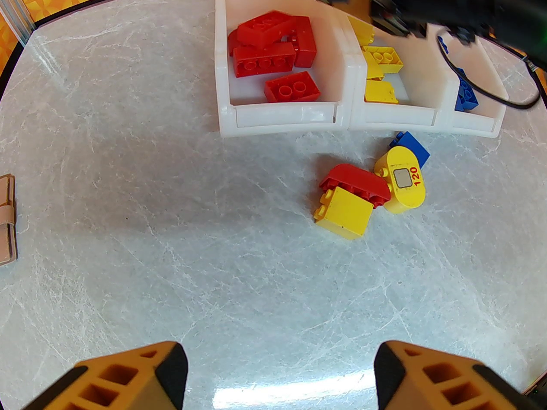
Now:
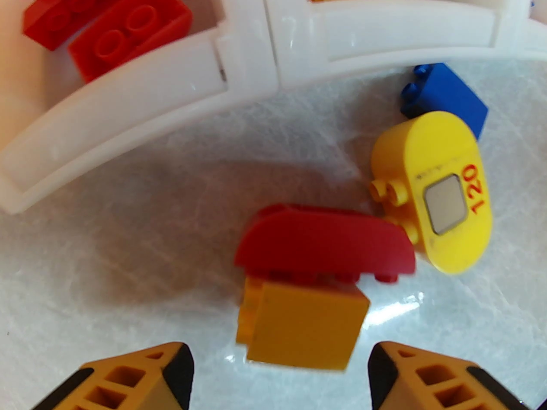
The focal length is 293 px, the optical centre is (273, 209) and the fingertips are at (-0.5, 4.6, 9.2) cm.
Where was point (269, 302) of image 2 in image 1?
[338, 193]
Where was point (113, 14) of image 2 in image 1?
[287, 79]
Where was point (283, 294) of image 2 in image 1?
[343, 192]
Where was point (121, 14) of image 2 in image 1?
[291, 81]
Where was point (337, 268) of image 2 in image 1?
[364, 189]
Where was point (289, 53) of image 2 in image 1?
[354, 117]
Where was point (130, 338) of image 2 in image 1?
[249, 222]
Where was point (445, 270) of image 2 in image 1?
[403, 203]
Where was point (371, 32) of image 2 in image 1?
[381, 115]
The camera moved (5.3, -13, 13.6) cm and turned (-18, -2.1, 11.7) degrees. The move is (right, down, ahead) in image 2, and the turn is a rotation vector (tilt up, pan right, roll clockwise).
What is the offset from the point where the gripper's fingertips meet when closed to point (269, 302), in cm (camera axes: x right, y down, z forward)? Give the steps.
Same point in image 1: (338, 193)
Lens distortion: small
With the camera's turn undone = (338, 193) rotated by (18, 2.1, -11.7) degrees = (340, 80)
Parallax in y = 80 − 302 = -222 px
Pixels from centre = 80 − 209 = -129 px
Depth = (focal length × move down − pixels from centre × move ahead) ÷ parallax = (293 × (-13) − (-129) × 13.6) ÷ (-222) = (-3809 − (-1754.4)) ÷ (-222) = -2054.6 ÷ (-222) = 9.3 cm
Right of the camera ≈ -0.1 cm
Down from the camera ≈ 3.1 cm
From the fingertips = (right, down, depth) − fingertips = (-0.1, 3.1, 9.3) − (-0.5, 4.6, 9.2) = (0.4, -1.5, 0.1) cm
Would the fingertips close on that exact spot? maybe
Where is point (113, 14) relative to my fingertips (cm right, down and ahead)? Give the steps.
Same point in image 1: (287, 79)
Lens distortion: too large to triangulate
Depth by eye ≈ 8.1 cm
Right of the camera ≈ -6.5 cm
Down from the camera ≈ -7.9 cm
From the fingertips = (right, down, depth) − fingertips = (-6.5, -7.9, 8.1) − (-0.5, 4.6, 9.2) = (-6.0, -12.5, -1.1) cm
Would the fingertips close on that exact spot? no
